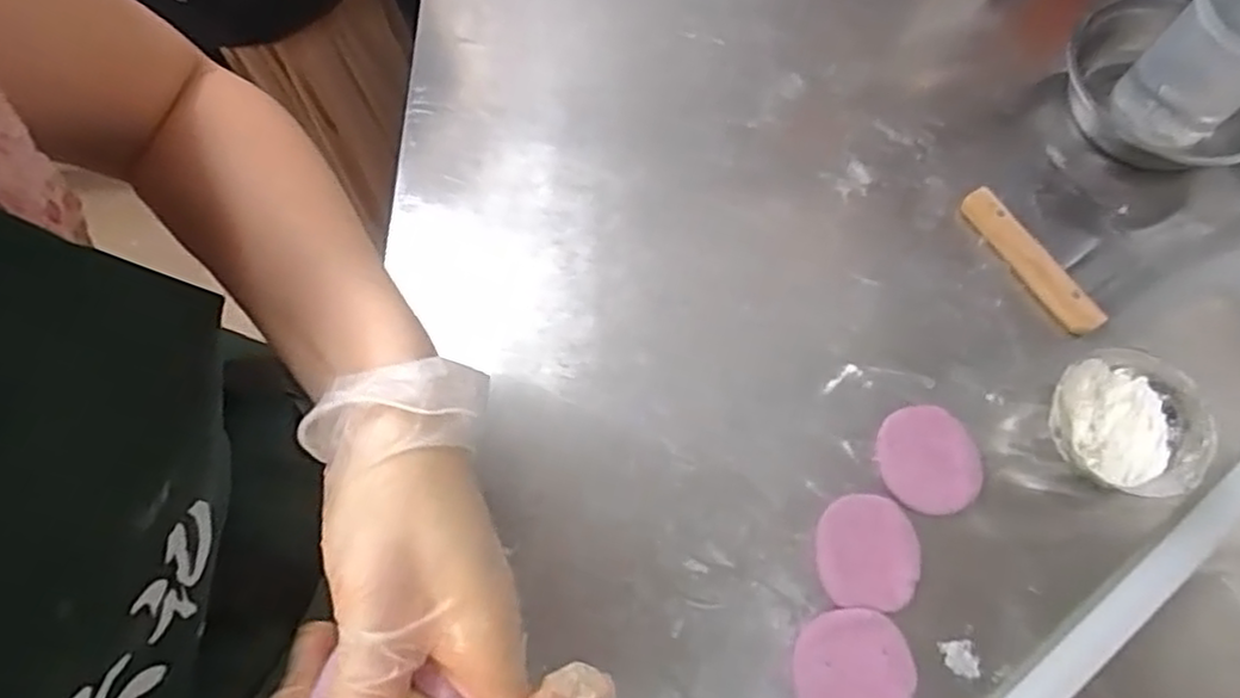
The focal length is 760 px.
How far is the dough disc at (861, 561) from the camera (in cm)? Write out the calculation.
Opposite edges: (869, 494), (869, 609)
Actual size ≈ 8.5 cm
Size in pixels = 609 − 494 = 115 px
Distance = focal length × actual size ÷ size in pixels = 760 × 8.5 ÷ 115 = 56.2 cm
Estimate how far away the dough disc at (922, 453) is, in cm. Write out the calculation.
Opposite edges: (928, 404), (928, 515)
Actual size ≈ 8.6 cm
Size in pixels = 515 − 404 = 111 px
Distance = focal length × actual size ÷ size in pixels = 760 × 8.6 ÷ 111 = 58.9 cm
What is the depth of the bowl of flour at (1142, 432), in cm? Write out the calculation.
Opposite edges: (1047, 424), (1214, 424)
Actual size ≈ 12.9 cm
Size in pixels = 1214 − 1047 = 167 px
Distance = focal length × actual size ÷ size in pixels = 760 × 12.9 ÷ 167 = 58.7 cm
